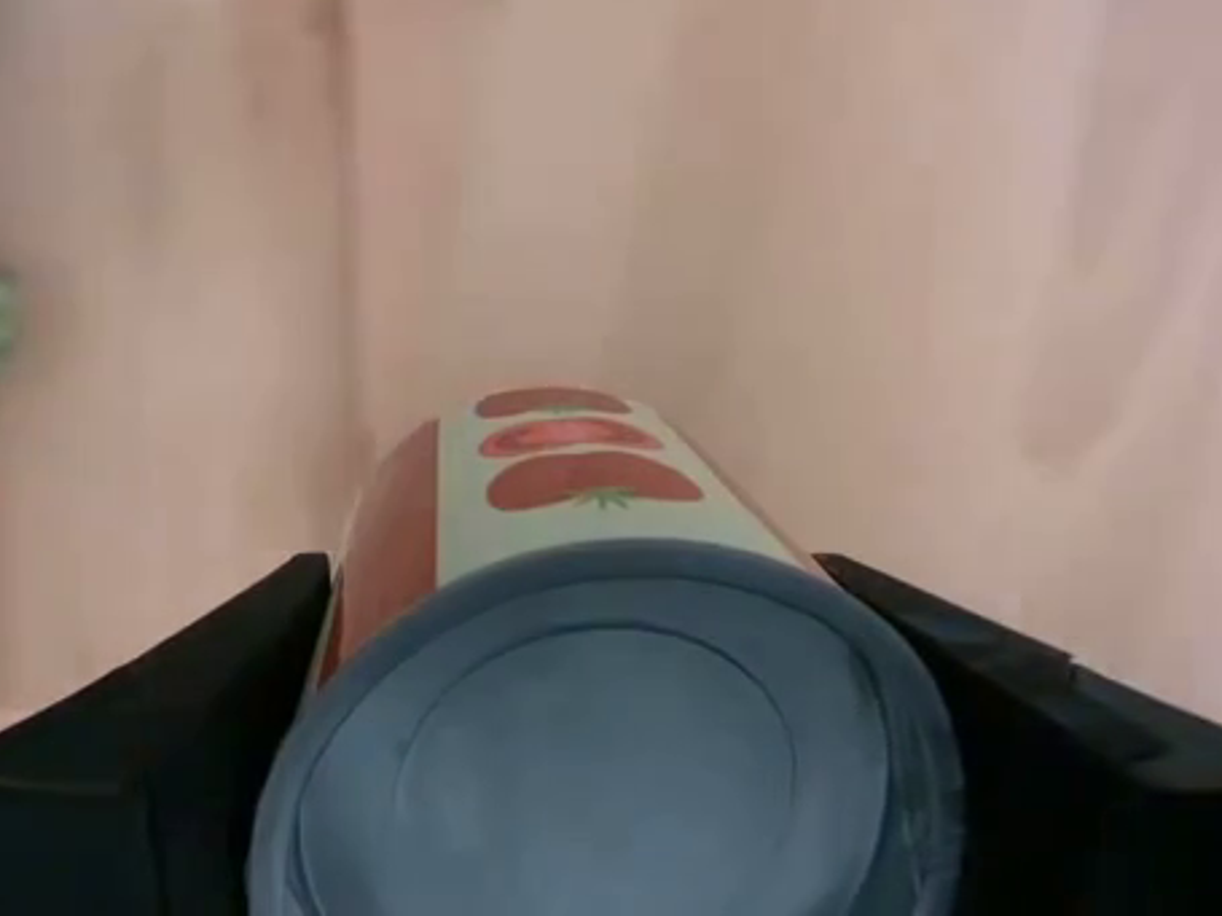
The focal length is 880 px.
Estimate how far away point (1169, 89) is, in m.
0.167
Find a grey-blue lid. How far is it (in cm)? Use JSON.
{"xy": [632, 737], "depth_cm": 7.4}
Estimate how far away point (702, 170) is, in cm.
16.1
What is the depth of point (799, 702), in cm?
7.5
